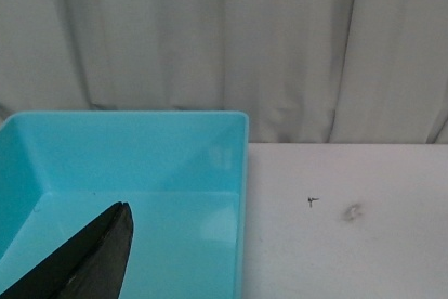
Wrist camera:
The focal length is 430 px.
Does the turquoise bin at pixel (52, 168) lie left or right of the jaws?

Left.

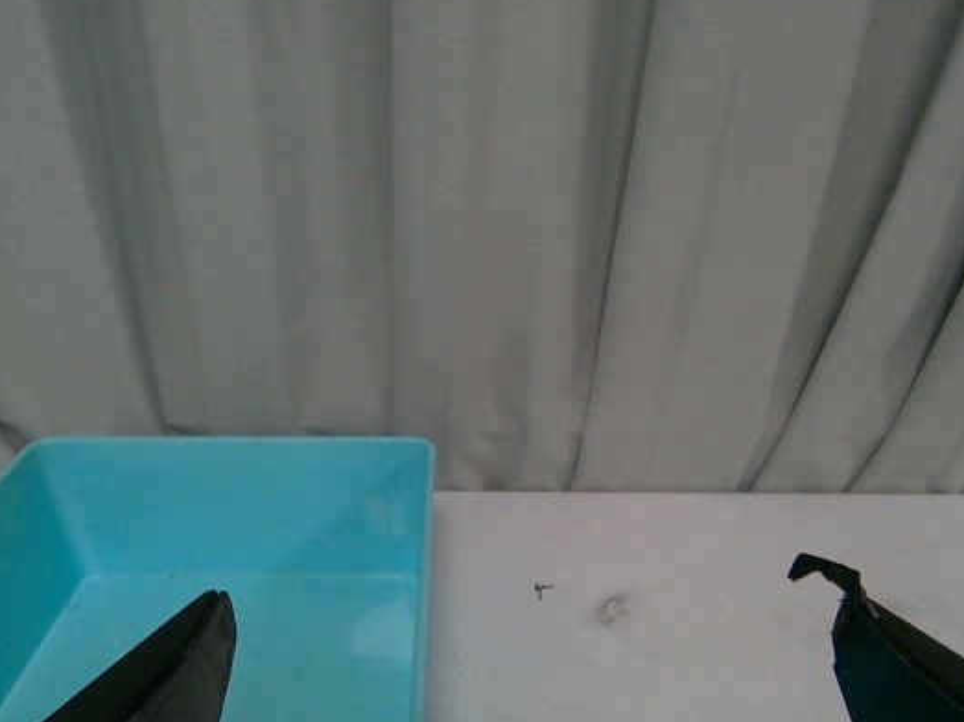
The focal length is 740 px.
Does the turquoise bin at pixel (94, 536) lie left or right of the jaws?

Left.

